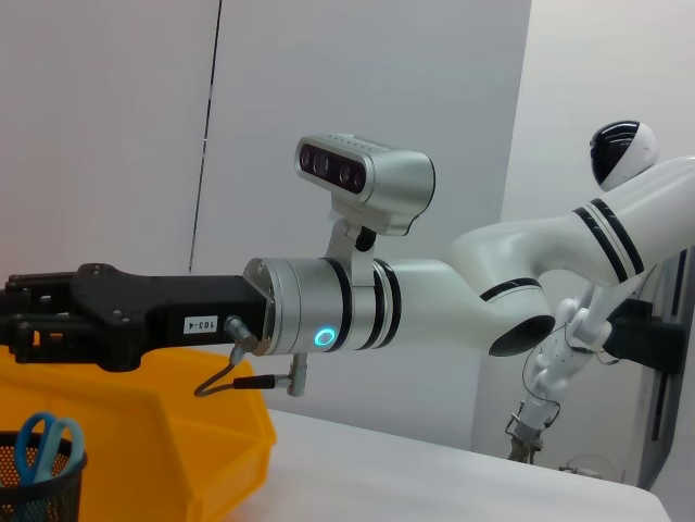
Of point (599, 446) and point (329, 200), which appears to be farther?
point (599, 446)

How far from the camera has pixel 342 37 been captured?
855mm

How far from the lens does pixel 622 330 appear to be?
1.99 metres

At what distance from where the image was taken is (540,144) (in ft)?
7.87

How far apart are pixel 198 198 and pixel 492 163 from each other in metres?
0.39

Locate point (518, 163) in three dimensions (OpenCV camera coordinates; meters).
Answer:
(0.642, -0.362, 2.397)

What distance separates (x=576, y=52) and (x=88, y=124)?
2103 millimetres

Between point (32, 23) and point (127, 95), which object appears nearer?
point (32, 23)

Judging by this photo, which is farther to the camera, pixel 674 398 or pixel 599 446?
pixel 599 446

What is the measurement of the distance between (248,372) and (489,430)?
199.1 centimetres

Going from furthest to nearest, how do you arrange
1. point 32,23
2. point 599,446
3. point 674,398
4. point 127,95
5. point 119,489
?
point 599,446 > point 674,398 > point 127,95 > point 32,23 > point 119,489

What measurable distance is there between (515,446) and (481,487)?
4.704 ft

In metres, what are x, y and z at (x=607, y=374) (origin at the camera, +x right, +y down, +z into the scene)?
(0.930, 0.385, 2.323)

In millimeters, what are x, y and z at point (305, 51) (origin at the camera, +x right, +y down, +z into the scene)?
(-45, -276, 864)

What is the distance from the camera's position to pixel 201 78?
33.93 inches

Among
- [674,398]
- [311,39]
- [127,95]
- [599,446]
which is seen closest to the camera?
[127,95]

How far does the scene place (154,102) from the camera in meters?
0.78

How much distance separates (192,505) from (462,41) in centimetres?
64.1

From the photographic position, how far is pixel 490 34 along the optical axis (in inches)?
32.47

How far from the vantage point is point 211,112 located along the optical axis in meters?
0.89

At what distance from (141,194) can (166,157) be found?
57 millimetres

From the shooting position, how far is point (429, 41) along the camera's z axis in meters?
0.84

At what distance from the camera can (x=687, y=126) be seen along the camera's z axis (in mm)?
2357
